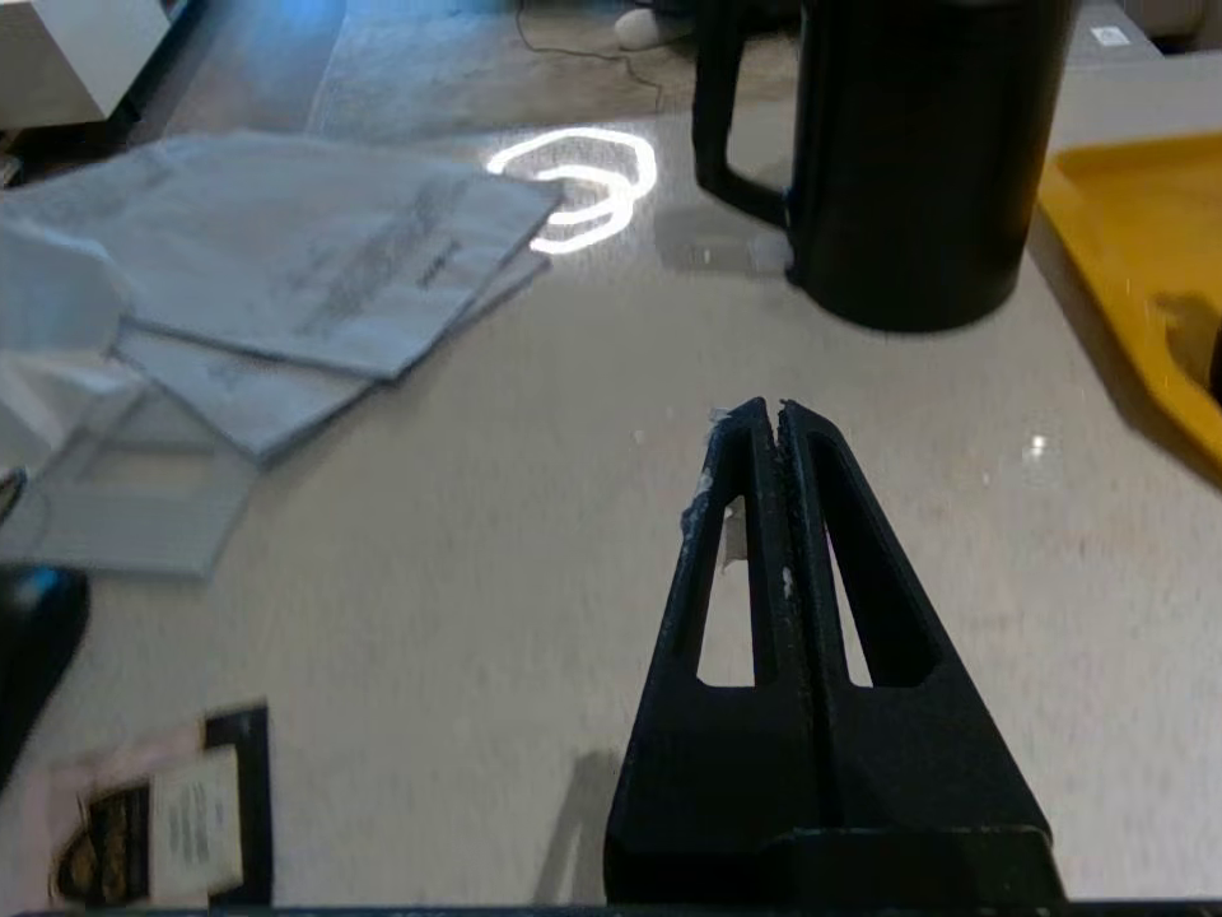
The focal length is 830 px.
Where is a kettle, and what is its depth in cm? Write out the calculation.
Position in the image: (919, 153)
Opposite edges: (695, 166), (1041, 166)
Size in the image = 1041 - 695 = 346 px
Physical size ≈ 17.8 cm
Depth = focal length × physical size / size in the image = 830 × 17.8 / 346 = 42.7 cm
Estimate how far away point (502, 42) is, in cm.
256.1
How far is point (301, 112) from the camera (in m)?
2.38
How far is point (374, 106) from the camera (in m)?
2.38
